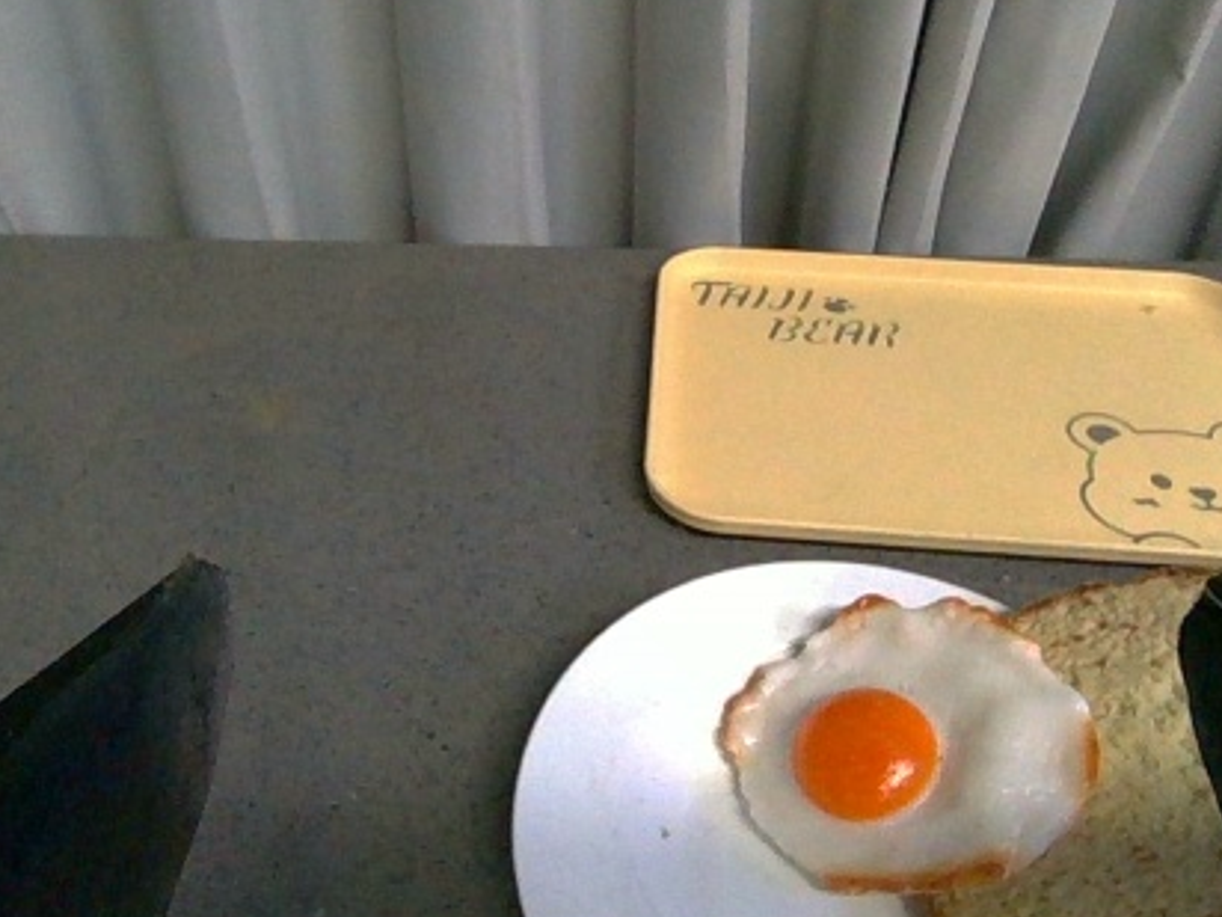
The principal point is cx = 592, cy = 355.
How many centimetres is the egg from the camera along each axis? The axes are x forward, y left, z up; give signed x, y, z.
[33.0, -8.8, -11.0]
